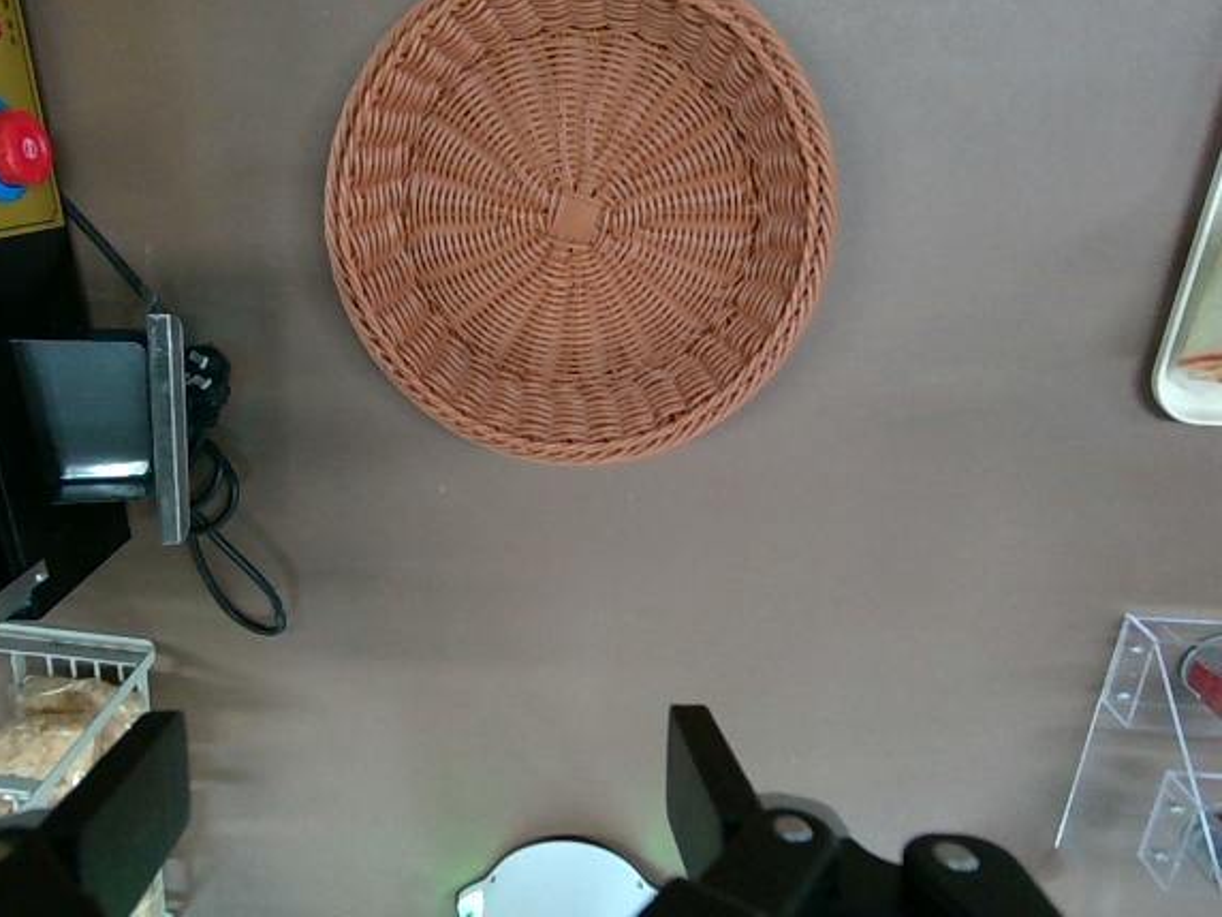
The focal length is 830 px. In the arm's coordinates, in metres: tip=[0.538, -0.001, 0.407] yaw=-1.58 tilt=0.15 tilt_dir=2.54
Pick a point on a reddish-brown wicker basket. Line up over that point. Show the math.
Reddish-brown wicker basket: at (577, 195)
Going straight down, the gripper lands at: (571, 323)
Error right in the image ≈ 0.004 m
Error up in the image ≈ 0.081 m
Image right, in the arm's axes = (cos(yaw), sin(yaw)) = (cos(-1.58), sin(-1.58)) = (-0.009, -1.000)
Image up, in the arm's axes = (-sin(yaw), cos(yaw)) = (1.000, -0.009)
Move = error right × image right + error up × image up = 0.004 × (-0.009, -1.000) + 0.081 × (1.000, -0.009) = (0.081, -0.005) m
New position = tip + move = (0.538, -0.001) + (0.081, -0.005) = (0.619, -0.006) m
Length of the move = √(0.081² + (-0.005)²) = 0.081 m
Lined up before moving (within 0.02 m)? 0.081 ≥ 0.02, so no
